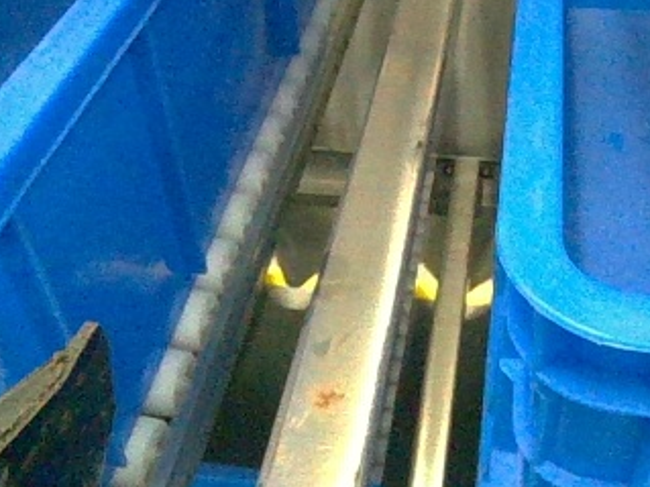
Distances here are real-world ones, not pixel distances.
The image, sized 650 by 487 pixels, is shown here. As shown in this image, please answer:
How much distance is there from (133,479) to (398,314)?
132 millimetres

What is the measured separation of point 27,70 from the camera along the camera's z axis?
9.61 inches

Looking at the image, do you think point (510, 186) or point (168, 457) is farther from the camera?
point (168, 457)

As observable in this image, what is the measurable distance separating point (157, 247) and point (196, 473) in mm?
103

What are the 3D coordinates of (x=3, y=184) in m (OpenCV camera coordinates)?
(-0.084, -0.016, 0.216)

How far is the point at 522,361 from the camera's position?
0.194 metres

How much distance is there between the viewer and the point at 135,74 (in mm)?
302

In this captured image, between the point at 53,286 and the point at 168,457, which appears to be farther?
the point at 168,457

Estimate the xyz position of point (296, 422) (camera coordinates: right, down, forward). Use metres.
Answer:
(-0.011, 0.070, 0.324)

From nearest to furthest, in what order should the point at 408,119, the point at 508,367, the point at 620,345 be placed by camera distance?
1. the point at 620,345
2. the point at 508,367
3. the point at 408,119

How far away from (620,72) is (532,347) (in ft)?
1.265

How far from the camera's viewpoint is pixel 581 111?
486 mm

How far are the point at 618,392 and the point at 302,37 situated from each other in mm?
440

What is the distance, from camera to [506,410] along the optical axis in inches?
8.73

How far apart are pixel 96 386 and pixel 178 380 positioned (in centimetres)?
29.3

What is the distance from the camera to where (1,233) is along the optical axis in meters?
0.228

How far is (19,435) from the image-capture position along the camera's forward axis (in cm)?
8.2

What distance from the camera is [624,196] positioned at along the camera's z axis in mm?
431

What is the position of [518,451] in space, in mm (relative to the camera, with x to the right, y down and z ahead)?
(52, 56, 220)

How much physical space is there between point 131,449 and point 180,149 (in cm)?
13.1

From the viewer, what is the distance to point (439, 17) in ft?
1.799

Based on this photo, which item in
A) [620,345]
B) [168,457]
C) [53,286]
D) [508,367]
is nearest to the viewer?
[620,345]

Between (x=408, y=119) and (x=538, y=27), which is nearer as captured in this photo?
(x=538, y=27)
